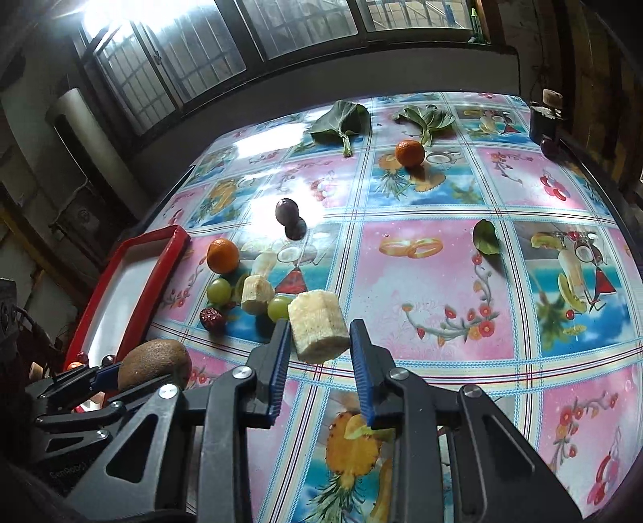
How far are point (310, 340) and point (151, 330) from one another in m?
0.24

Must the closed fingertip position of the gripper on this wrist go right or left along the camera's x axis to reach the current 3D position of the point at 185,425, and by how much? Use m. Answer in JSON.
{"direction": "left", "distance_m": 0.045}

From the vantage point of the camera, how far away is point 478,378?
0.12 meters

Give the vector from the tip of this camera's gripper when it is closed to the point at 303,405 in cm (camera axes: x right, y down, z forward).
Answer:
(-1.1, 5.6, 1.5)

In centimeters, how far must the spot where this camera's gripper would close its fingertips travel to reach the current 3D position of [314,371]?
4.6

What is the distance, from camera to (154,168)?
150.1 cm

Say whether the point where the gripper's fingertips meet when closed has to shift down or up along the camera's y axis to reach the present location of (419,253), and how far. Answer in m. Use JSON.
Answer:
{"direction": "up", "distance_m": 0.046}

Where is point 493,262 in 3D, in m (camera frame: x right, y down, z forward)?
(0.137, -0.002, 0.160)

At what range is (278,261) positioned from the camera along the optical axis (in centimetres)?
23.4

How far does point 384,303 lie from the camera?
173 millimetres

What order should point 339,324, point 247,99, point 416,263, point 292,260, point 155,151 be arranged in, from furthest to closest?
point 155,151 → point 247,99 → point 292,260 → point 416,263 → point 339,324

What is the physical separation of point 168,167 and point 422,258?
1909mm

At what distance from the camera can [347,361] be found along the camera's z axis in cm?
15.6

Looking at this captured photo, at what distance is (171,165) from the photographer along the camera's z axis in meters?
1.47

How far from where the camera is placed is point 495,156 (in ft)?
0.77

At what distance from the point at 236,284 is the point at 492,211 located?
26.0 centimetres

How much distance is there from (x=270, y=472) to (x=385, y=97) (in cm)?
57.8

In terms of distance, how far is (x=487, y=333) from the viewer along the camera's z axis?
0.433 ft

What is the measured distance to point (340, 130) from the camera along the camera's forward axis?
372mm

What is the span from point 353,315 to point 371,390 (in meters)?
0.10

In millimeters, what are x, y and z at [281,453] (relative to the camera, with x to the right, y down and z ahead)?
(-25, 122, 125)

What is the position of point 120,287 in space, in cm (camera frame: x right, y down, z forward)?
(-33.7, 3.8, 32.0)

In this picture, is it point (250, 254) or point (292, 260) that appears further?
point (250, 254)

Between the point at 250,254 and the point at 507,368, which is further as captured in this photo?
the point at 250,254

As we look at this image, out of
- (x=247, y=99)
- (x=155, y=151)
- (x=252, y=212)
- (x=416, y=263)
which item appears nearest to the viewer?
(x=416, y=263)

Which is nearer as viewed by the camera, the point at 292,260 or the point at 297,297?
the point at 297,297

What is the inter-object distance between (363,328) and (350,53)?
124.7cm
